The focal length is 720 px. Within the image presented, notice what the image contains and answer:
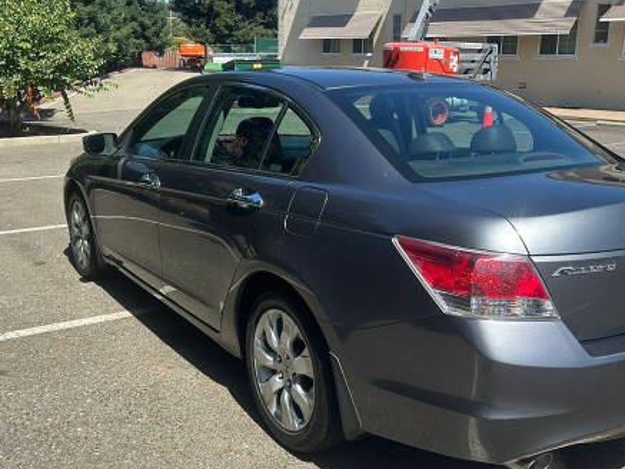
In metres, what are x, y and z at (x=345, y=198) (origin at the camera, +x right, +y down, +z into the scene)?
(0.13, -0.14, 2.86)

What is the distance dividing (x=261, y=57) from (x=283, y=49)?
4.94 meters

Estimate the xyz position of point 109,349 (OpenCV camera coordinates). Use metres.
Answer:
(-1.22, 0.69, 4.40)

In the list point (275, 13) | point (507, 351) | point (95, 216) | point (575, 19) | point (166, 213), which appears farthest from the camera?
point (275, 13)

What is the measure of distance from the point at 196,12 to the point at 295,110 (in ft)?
182

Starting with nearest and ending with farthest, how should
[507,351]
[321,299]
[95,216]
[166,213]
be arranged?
[507,351], [321,299], [166,213], [95,216]

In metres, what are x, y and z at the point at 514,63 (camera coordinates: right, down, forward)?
(7.67, -6.50, 27.13)

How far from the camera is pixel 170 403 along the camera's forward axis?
146 inches

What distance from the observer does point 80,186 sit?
17.9 ft

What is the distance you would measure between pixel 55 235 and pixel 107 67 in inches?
1575

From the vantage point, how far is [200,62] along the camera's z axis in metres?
52.4

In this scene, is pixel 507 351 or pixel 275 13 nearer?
pixel 507 351

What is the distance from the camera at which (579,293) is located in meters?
2.43

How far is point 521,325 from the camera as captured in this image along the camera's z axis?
238 cm

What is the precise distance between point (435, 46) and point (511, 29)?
6621 millimetres

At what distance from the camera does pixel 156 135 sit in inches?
180

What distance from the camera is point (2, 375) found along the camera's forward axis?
13.3 feet

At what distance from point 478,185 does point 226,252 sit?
1.28 meters

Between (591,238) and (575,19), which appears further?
(575,19)

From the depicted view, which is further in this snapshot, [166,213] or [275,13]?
[275,13]

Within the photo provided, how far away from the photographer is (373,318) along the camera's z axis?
2.62 m

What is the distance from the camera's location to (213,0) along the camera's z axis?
5380 cm

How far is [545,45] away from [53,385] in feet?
83.2
